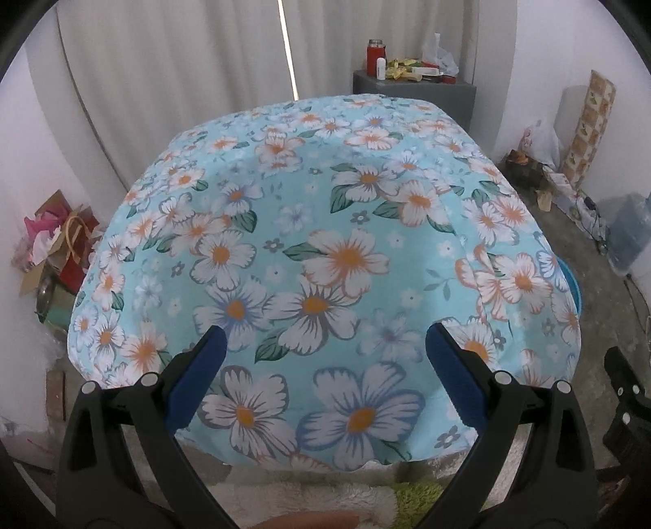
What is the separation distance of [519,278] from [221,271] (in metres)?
0.28

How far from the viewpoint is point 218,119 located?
1.615 feet

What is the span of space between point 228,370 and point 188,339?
0.05 m

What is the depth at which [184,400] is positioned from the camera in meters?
0.06

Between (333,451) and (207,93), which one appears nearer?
(333,451)

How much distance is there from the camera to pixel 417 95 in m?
0.86

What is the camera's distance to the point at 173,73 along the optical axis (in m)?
0.75

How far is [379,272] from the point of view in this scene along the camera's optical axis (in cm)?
19.4

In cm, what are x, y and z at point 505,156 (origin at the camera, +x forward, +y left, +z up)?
(108.0, -103.2, 59.8)

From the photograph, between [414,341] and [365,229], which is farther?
[365,229]

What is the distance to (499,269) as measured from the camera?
0.620 feet

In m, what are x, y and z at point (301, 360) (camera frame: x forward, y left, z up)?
(0.156, 0.017, -0.067)

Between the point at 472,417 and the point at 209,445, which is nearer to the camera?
the point at 472,417

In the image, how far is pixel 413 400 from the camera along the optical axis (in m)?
0.13

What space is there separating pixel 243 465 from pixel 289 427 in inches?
1.88

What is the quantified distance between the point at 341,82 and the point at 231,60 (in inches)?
21.01

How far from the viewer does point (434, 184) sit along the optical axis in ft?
0.84

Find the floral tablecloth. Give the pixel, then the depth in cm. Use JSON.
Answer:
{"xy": [325, 252], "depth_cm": 21.2}
